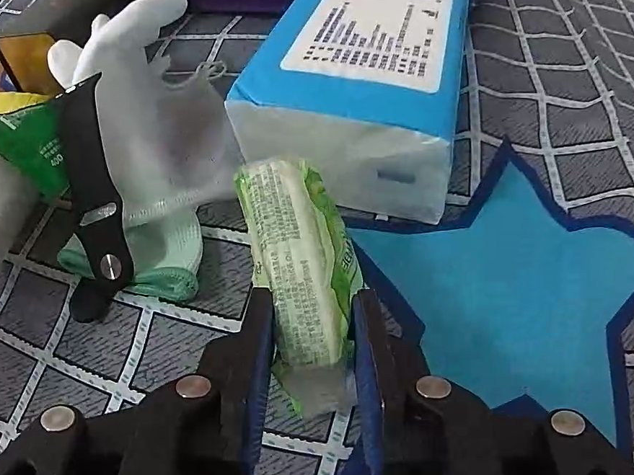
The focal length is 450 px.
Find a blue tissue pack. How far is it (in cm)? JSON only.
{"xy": [349, 87], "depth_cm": 16.3}
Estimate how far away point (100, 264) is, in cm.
16.9
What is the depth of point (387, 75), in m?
0.17
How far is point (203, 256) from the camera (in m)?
0.18
